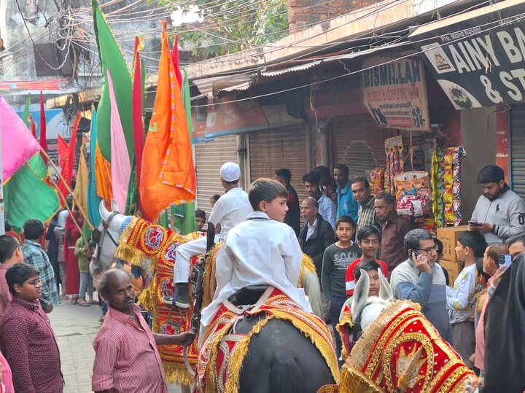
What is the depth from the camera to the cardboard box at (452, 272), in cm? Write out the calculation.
Edge pixels: (451, 261), (451, 286)
Real span parallel to the image plane ≈ 24.1 cm
Span in pixels = 286 − 261 = 25 px
Focal length ≈ 810 px
Depth = focal length × real span / span in pixels = 810 × 24.1 / 25 = 780.8 cm
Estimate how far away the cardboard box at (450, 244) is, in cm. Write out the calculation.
Edge pixels: (453, 226), (453, 262)
Real span parallel to the image plane ≈ 35.3 cm
Span in pixels = 262 − 226 = 36 px
Depth = focal length × real span / span in pixels = 810 × 35.3 / 36 = 794.2 cm
